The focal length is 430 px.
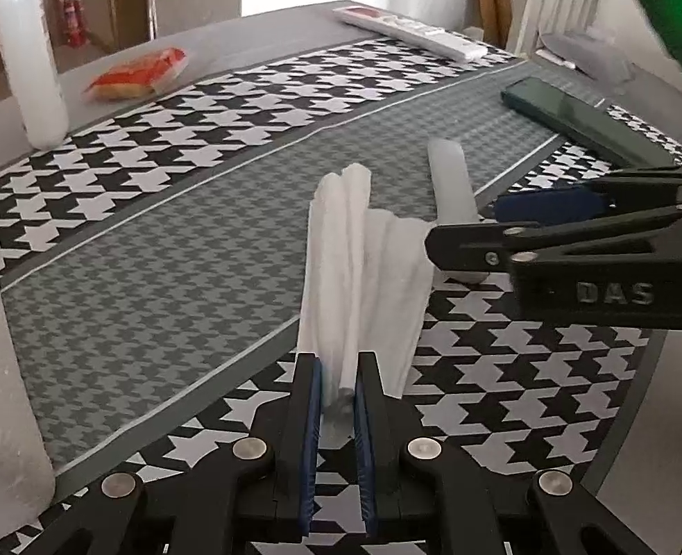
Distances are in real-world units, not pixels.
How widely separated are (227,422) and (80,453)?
5.7cm

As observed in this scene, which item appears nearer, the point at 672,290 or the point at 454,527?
the point at 454,527

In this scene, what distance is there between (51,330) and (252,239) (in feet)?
0.338

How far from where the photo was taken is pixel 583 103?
0.324 meters

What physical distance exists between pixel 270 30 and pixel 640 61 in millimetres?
2037

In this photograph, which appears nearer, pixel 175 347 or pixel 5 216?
pixel 175 347

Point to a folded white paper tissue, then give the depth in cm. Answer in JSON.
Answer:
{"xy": [366, 258], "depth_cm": 17.9}

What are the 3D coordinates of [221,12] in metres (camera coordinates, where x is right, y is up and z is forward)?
(-0.408, 0.903, 1.218)

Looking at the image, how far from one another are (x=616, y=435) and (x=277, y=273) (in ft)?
0.528

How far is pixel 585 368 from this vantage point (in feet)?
0.523

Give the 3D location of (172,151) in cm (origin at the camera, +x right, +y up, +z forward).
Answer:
(-10.6, 7.8, 24.4)

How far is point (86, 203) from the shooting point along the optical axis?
0.681 ft

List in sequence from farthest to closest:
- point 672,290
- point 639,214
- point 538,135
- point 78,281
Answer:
point 538,135 > point 78,281 > point 639,214 > point 672,290

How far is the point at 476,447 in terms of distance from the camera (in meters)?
0.137

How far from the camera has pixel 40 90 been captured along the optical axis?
0.700 feet

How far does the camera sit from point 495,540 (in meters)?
0.054

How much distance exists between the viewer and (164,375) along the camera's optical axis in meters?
0.148

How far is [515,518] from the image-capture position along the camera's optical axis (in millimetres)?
63
